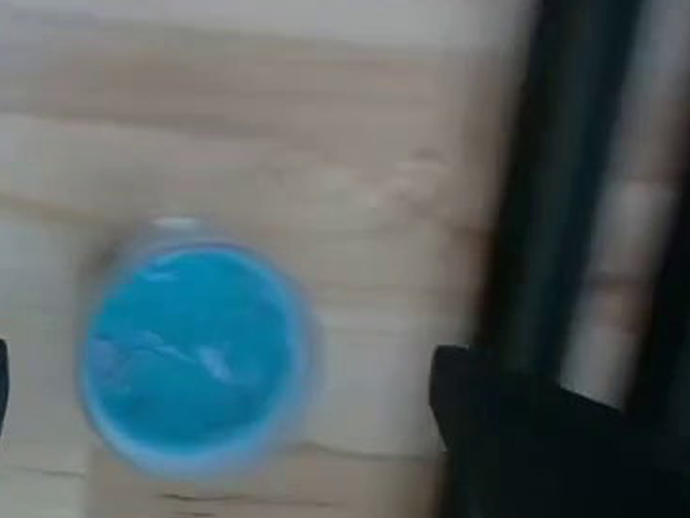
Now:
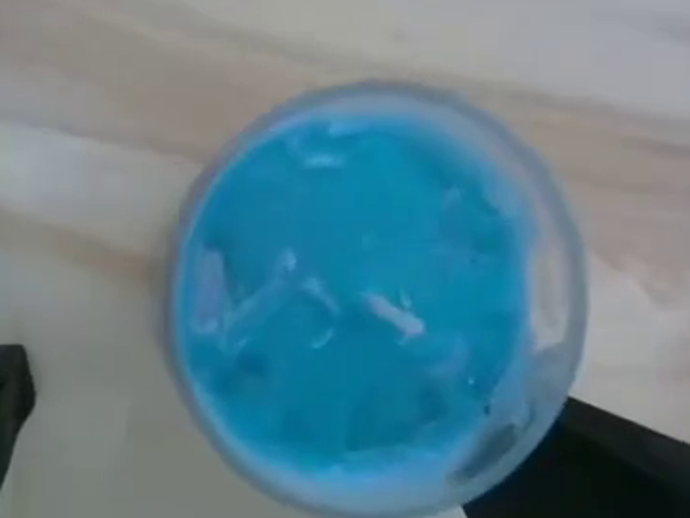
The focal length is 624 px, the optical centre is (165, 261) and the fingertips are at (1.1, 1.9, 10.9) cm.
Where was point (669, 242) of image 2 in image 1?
[370, 142]
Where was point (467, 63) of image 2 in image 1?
[213, 20]
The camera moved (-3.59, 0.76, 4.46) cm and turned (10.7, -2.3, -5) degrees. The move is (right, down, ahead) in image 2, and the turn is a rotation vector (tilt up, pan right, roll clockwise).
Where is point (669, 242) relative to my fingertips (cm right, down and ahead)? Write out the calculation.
Same point in image 1: (370, 142)
Lens distortion: small
Corrected for the turn = (370, 142) rotated by (-10.7, 2.3, 5) degrees = (399, 278)
Shift in x = 399 - 669 = -270 px
Pixels from centre = 399 - 165 = 234 px
Depth = (focal length × move right - pixels from centre × move ahead) / shift = (624 × (-3.59) - 234 × 4.46) / (-270) = (-2240.16 - 1043.64) / (-270) = -3283.8 / (-270) = 12.2 cm
Right of the camera = (x - centre x) × depth / focal length = (669 - 165) × 12.2 / 624 = 9.9 cm
Down from the camera = (y - centre y) × depth / focal length = (242 - 261) × 12.2 / 624 = -0.4 cm
Offset = (right, down, depth) - fingertips = (9.9, -0.4, 12.2) - (1.1, 1.9, 10.9) = (8.8, -2.3, 1.3) cm
Between the fingers? no
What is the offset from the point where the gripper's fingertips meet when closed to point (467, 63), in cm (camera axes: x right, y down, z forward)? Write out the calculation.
Same point in image 1: (213, 20)
Lens distortion: small
Corrected for the turn = (213, 20) rotated by (-10.7, 2.3, 5) degrees = (250, 151)
Shift in x = 250 - 467 = -217 px
Pixels from centre = 250 - 165 = 85 px
Depth = (focal length × move right - pixels from centre × move ahead) / shift = (624 × (-3.59) - 85 × 4.46) / (-217) = (-2240.16 - 379.1) / (-217) = -2619.26 / (-217) = 12.1 cm
Right of the camera = (x - centre x) × depth / focal length = (467 - 165) × 12.1 / 624 = 5.9 cm
Down from the camera = (y - centre y) × depth / focal length = (63 - 261) × 12.1 / 624 = -3.8 cm
Offset = (right, down, depth) - fingertips = (5.9, -3.8, 12.1) - (1.1, 1.9, 10.9) = (4.8, -5.7, 1.2) cm
Between the fingers? no
